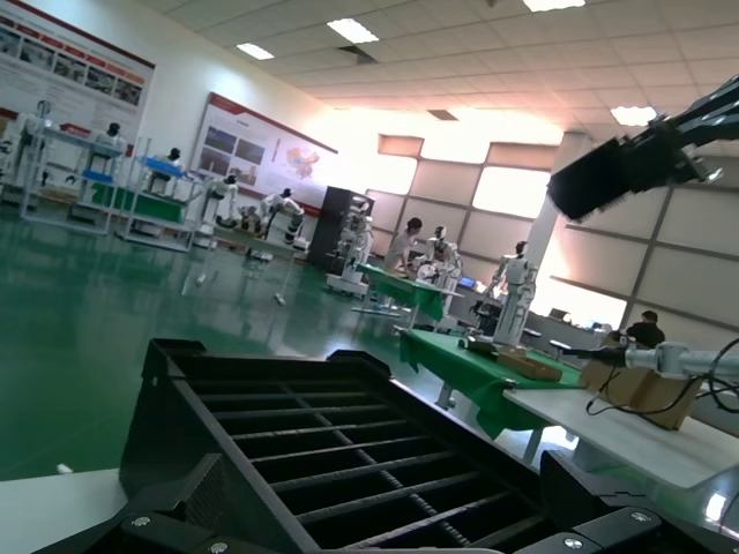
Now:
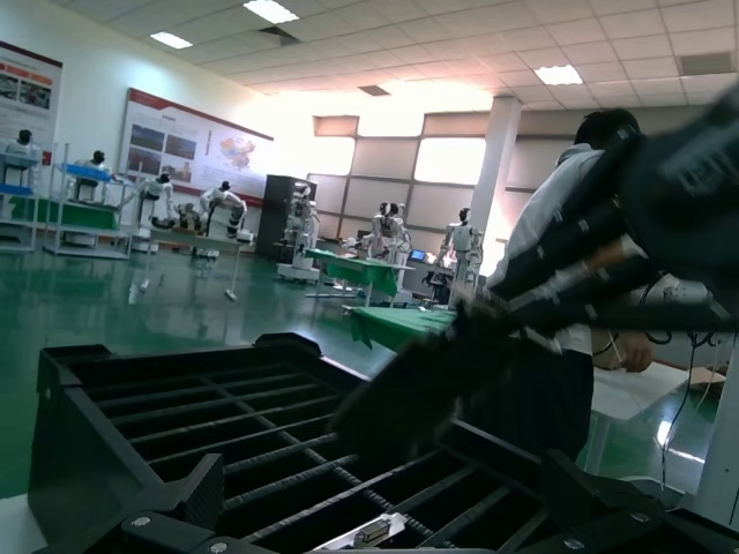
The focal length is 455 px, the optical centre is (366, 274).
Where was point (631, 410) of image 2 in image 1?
[690, 478]
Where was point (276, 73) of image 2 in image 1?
[349, 89]
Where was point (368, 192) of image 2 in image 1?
[425, 213]
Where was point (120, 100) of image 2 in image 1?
[201, 103]
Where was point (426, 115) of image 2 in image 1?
[492, 144]
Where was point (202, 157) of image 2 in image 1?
[268, 163]
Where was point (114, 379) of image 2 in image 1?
[207, 375]
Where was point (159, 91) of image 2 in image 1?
[237, 98]
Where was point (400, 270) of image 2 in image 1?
[448, 296]
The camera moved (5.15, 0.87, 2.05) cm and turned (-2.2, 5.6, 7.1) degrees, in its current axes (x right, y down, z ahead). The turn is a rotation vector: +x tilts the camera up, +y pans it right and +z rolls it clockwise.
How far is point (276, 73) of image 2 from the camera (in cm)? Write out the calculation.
Match in image 1: (349, 89)
Lens distortion: small
With the camera's turn undone = (349, 89) rotated by (2.2, -5.6, -7.1) degrees = (279, 73)
Parallax in x = 279 - 276 = 3 px, too small to triangulate
Depth by eye: about 735.4 cm
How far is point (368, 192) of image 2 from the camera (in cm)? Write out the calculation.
Match in image 1: (425, 213)
Lens distortion: small
With the camera's turn undone = (425, 213) rotated by (2.2, -5.6, -7.1) degrees = (371, 192)
Parallax in x = 371 - 368 = 3 px, too small to triangulate
Depth by eye: about 810.3 cm
